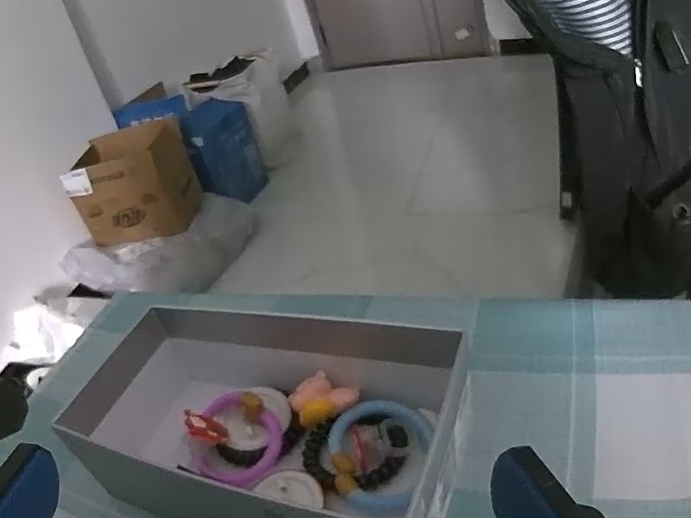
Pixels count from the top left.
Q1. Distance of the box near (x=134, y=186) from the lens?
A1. around 111.9 cm

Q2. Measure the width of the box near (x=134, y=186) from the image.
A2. around 29.3 cm

